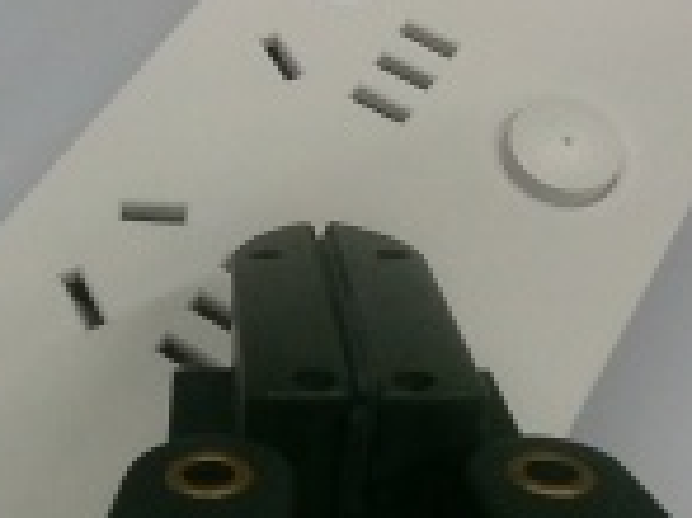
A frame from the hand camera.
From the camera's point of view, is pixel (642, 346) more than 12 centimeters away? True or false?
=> True.
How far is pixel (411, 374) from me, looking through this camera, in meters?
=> 0.083 meters.
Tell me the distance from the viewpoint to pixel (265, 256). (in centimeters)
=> Roughly 10.6 centimeters from the viewpoint.
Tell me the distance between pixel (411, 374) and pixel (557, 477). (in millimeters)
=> About 14 millimeters apart.
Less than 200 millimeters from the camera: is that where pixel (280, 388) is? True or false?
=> True.
